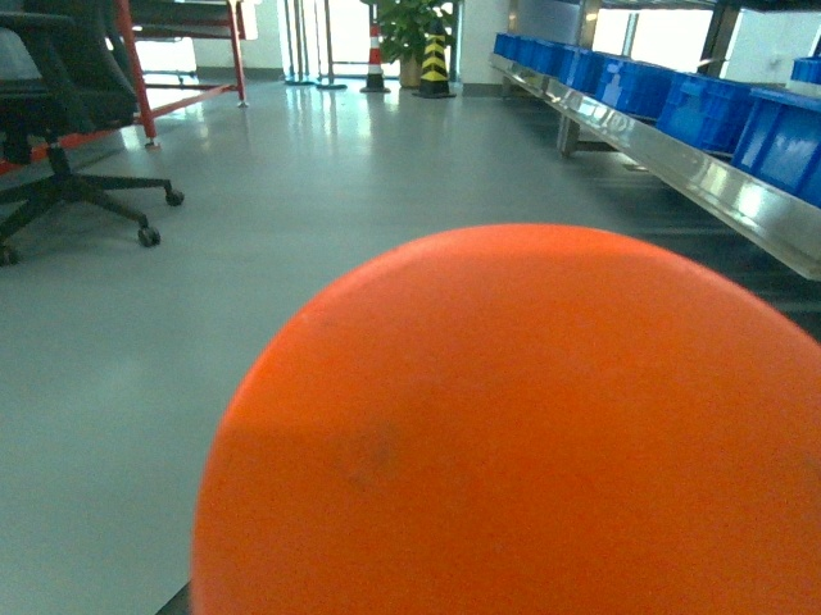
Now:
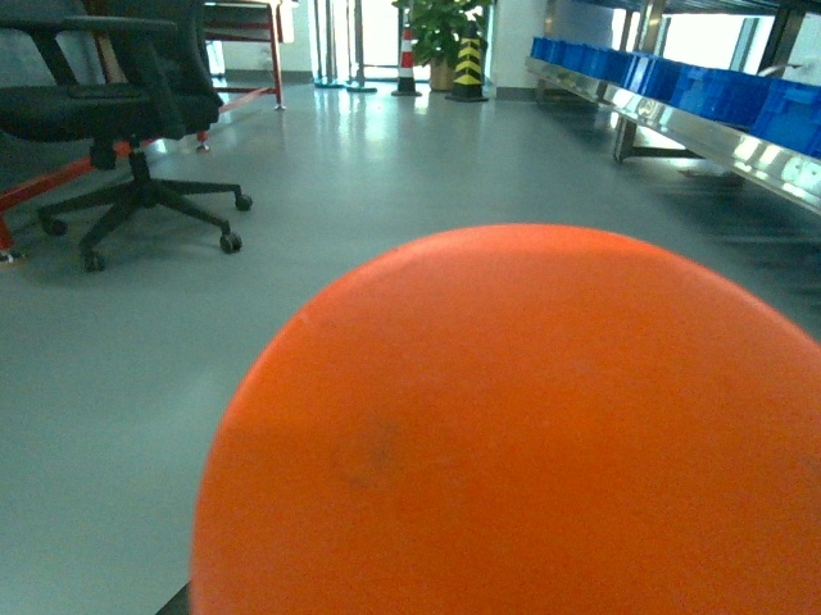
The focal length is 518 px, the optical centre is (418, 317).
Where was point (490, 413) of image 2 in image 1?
moved
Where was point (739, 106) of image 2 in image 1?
[651, 100]
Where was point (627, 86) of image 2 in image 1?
[565, 81]
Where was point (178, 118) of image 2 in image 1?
[85, 114]
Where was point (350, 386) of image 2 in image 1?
moved
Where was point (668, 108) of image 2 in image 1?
[593, 101]
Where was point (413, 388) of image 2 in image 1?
moved
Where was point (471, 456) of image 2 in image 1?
moved
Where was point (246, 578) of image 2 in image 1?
on the gripper
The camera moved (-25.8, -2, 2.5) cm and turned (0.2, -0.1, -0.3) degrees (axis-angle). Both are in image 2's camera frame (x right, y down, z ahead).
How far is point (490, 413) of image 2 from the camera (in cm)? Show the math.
Same point in image 1: it moved, so can't triangulate
Depth by eye: about 7.4 cm
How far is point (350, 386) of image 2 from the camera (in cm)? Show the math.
Same point in image 1: it moved, so can't triangulate
Depth by eye: about 7.9 cm
